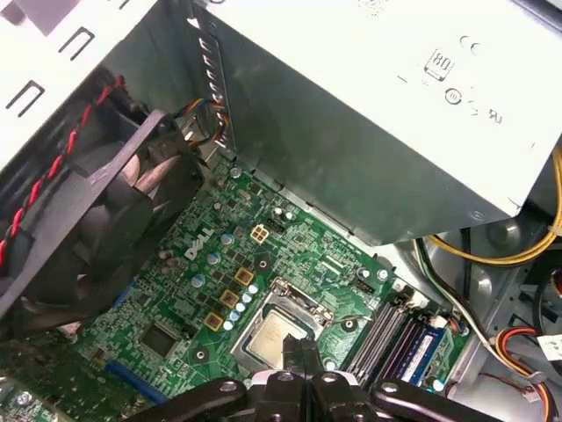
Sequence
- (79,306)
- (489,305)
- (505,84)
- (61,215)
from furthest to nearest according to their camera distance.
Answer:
(489,305) → (79,306) → (505,84) → (61,215)

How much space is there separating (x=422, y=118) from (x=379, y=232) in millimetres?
113

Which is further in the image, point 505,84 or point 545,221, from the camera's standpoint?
point 545,221

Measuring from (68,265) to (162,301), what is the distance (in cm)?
11.0

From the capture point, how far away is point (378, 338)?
0.247 metres

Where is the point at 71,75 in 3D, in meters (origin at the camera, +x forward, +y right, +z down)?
(0.101, -0.062, -0.041)

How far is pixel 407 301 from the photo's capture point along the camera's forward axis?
0.239 metres

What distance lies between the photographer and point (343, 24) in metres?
0.128

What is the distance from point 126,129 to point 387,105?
92 millimetres

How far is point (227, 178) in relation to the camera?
26.1 cm

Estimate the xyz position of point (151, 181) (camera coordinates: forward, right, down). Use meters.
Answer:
(0.171, -0.064, -0.017)

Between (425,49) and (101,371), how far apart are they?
246 mm

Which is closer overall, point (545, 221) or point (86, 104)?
point (86, 104)

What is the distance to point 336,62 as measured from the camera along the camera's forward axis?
125mm

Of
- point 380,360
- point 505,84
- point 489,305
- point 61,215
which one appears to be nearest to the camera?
point 61,215

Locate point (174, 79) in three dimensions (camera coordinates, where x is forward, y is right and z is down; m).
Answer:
(0.175, -0.054, -0.069)

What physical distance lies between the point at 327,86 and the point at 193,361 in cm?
20.1

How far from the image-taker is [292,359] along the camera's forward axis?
0.134 m

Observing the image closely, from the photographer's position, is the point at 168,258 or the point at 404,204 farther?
the point at 168,258

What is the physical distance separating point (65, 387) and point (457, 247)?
0.912ft

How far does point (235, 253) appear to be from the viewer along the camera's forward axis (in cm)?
25.2

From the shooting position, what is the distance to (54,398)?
16.7 centimetres

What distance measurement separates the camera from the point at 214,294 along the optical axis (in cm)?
24.6
